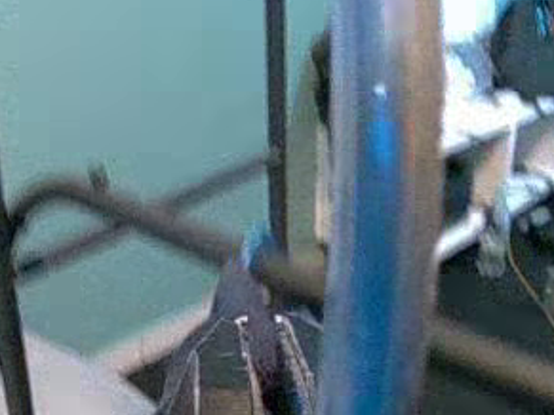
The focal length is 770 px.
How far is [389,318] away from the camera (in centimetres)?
5.9

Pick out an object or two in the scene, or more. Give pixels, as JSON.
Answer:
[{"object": "blue hanger", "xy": [366, 168]}, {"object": "rail", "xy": [166, 235]}]

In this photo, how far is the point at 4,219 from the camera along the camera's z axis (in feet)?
1.72

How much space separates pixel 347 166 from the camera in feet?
0.19

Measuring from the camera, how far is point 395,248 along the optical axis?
0.06 metres
